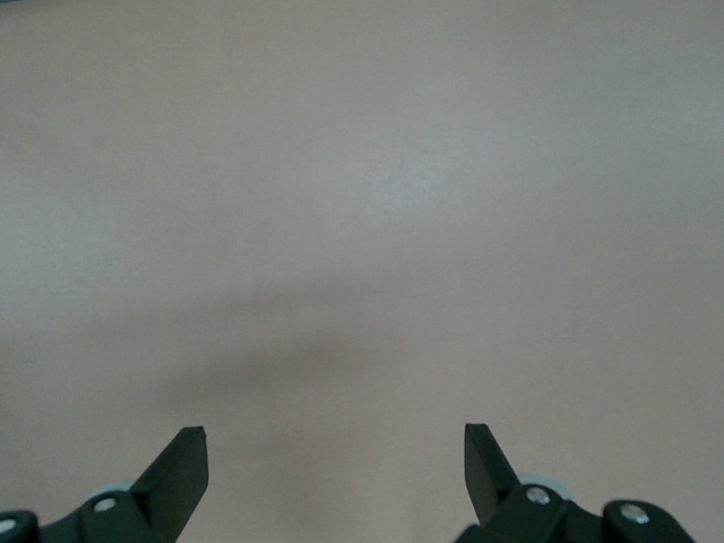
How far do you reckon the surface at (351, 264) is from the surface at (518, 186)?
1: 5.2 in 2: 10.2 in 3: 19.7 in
2

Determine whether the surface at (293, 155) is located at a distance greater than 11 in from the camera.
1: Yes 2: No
1

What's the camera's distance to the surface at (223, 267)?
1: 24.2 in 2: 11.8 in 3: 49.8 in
1

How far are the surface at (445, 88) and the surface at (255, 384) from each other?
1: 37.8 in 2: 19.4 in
2

